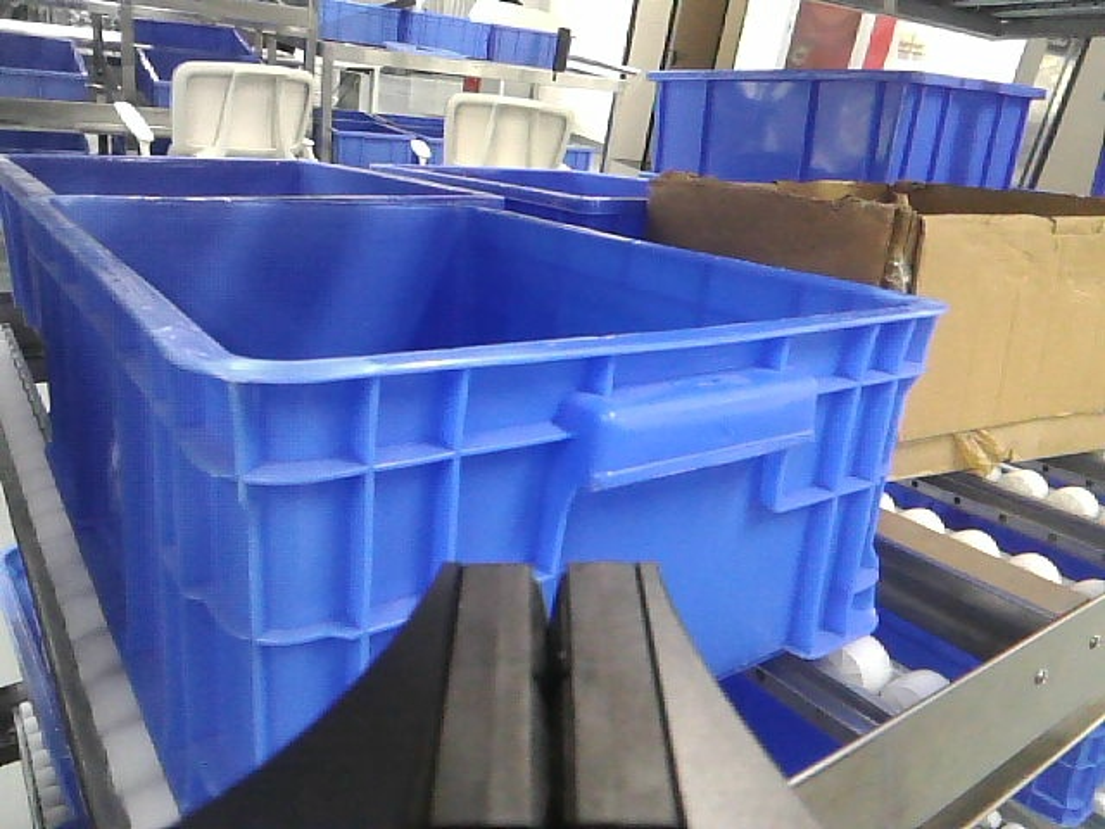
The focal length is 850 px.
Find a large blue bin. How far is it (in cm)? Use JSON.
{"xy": [467, 361], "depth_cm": 23.4}
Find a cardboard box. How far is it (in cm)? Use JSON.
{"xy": [967, 296], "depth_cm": 57.0}
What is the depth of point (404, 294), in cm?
65.9
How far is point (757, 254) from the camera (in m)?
0.669
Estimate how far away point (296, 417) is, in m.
0.218
